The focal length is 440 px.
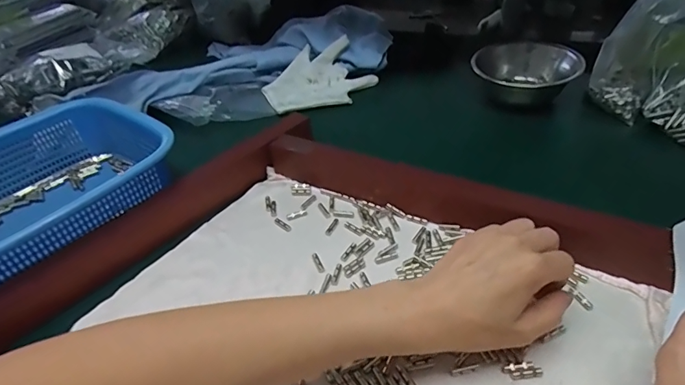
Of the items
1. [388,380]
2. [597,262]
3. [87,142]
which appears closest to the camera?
[388,380]

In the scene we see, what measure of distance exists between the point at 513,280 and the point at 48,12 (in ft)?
2.73

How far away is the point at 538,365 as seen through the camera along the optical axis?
11.52 inches

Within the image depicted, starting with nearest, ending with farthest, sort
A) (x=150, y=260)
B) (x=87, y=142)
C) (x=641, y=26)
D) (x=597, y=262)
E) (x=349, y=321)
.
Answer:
1. (x=349, y=321)
2. (x=597, y=262)
3. (x=150, y=260)
4. (x=641, y=26)
5. (x=87, y=142)

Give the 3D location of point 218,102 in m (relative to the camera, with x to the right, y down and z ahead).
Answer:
(-0.167, -0.121, 0.589)

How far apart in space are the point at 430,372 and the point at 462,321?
0.06m

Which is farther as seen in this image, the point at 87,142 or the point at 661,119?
the point at 87,142

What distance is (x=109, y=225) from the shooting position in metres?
0.39

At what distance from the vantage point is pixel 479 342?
26.6cm

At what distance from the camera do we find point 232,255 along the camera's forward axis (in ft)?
1.30

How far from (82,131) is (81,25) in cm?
29.8

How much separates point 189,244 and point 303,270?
12.0cm

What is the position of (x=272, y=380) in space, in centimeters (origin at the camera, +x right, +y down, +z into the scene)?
(-3.8, 10.0, 23.3)

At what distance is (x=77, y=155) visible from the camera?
532 mm

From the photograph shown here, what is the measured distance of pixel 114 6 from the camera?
897 mm

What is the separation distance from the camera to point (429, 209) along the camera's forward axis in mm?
417

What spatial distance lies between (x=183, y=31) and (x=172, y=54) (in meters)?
0.05

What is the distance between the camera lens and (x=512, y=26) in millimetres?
677

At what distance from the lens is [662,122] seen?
0.47 metres

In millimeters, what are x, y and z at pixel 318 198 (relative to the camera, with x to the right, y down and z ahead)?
(-24, 6, 451)

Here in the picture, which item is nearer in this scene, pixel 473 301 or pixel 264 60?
pixel 473 301

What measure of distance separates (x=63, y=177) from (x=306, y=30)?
1.290ft

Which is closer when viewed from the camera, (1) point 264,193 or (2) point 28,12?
(1) point 264,193
